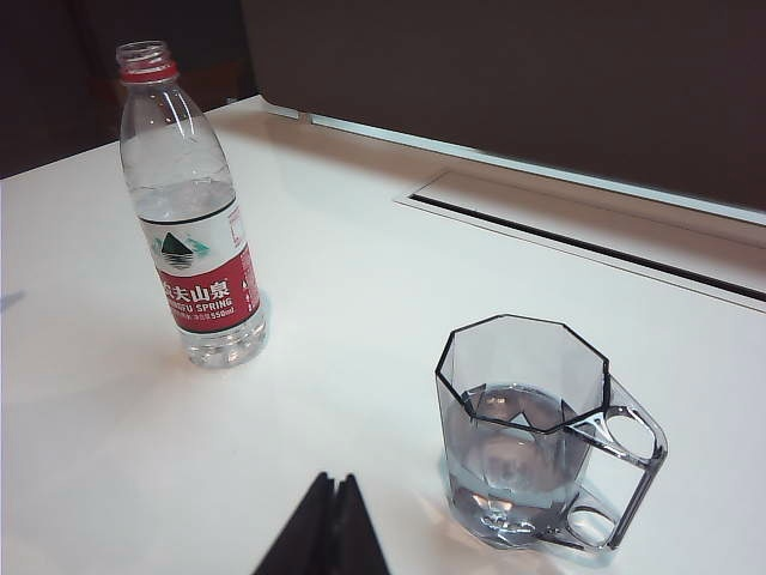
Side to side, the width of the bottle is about 2.4 inches.
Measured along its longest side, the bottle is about 8.9 inches.
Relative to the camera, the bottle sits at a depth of 13.1 inches.
